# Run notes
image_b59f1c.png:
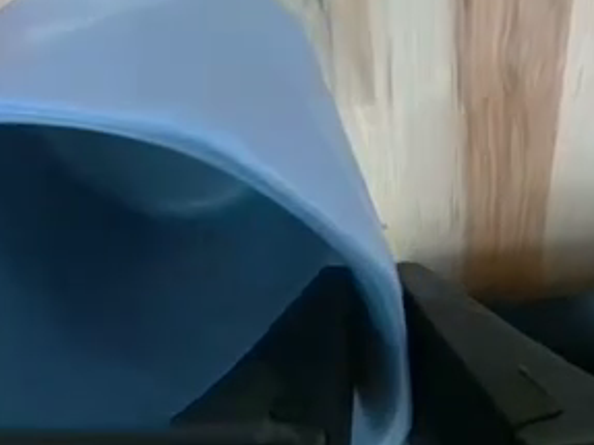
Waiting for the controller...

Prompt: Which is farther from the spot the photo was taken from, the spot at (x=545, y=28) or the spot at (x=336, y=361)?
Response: The spot at (x=545, y=28)

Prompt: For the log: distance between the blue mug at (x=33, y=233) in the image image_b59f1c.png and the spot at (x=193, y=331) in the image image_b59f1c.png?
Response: 43mm

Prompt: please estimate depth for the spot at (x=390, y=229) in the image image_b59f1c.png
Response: 194mm

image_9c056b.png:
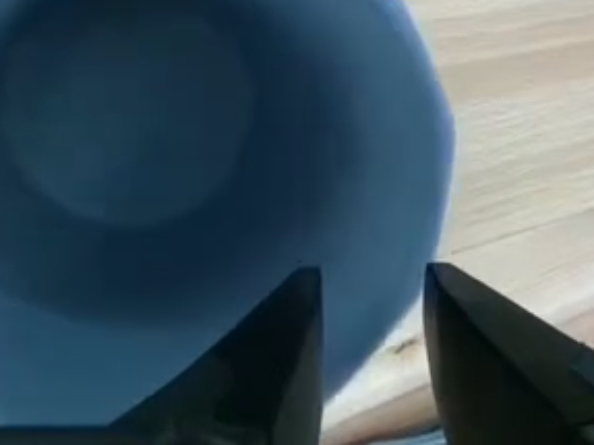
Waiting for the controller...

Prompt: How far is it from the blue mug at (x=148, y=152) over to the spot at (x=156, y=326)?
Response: 49mm

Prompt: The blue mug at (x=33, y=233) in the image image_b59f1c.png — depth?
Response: 154mm

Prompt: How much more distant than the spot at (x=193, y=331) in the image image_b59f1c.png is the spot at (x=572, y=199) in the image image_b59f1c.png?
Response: 35mm

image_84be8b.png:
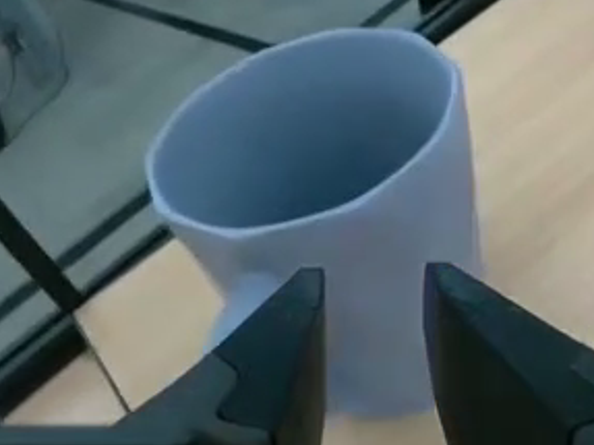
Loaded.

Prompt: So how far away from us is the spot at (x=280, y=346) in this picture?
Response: 76mm

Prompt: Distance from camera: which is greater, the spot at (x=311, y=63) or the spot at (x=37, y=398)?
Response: The spot at (x=37, y=398)

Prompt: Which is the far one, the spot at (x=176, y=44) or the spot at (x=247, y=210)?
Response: The spot at (x=176, y=44)

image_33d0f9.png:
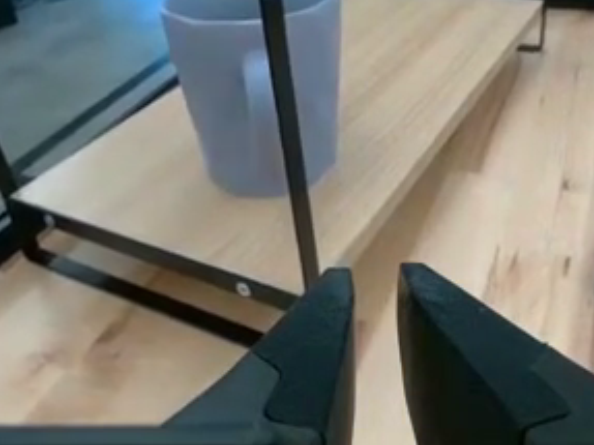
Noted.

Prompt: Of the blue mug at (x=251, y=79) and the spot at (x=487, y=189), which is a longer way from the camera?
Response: The spot at (x=487, y=189)

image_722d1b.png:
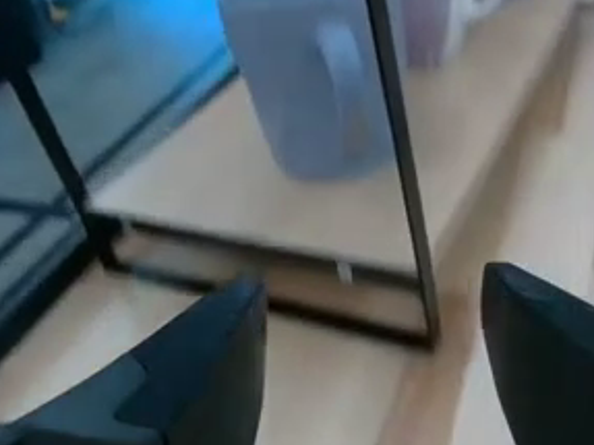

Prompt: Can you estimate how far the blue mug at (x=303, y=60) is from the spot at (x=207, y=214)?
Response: 93mm

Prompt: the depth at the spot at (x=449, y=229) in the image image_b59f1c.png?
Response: 194mm

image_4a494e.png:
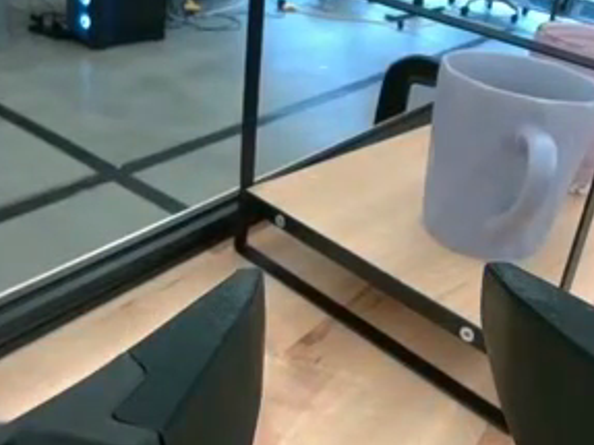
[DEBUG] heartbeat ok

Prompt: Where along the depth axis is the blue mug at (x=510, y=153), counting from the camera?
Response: 327mm

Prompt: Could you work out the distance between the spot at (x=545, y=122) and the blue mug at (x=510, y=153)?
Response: 23mm

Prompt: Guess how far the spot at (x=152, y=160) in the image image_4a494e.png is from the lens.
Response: 2320mm

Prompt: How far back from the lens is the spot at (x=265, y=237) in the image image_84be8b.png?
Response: 157mm

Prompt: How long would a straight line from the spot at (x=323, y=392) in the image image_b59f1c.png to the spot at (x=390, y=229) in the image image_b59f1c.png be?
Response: 131mm

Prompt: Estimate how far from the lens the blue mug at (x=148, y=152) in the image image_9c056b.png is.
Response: 175mm

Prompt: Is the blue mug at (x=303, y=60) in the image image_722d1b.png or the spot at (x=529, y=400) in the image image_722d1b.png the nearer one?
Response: The spot at (x=529, y=400) in the image image_722d1b.png

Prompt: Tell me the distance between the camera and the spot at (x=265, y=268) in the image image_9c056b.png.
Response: 156mm

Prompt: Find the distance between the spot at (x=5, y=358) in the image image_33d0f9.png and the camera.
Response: 337mm

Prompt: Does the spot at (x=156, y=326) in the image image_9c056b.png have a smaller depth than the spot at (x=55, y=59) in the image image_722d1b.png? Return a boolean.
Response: True

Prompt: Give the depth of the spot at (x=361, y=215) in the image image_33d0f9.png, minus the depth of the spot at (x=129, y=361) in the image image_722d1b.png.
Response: 256mm

